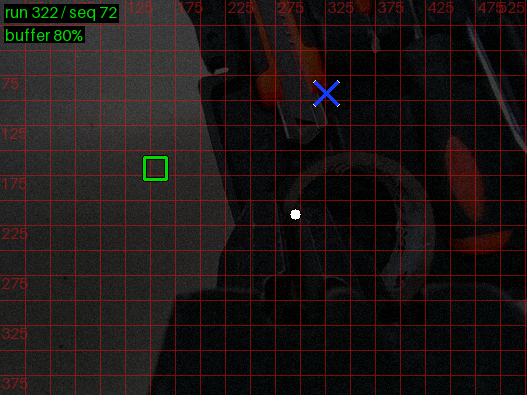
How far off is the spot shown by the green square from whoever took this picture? 151 mm.
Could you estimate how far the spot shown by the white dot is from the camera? Close to 96 mm.
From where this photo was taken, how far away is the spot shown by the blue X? Maybe 144 mm.
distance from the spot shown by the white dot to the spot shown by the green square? Approximately 82 mm.
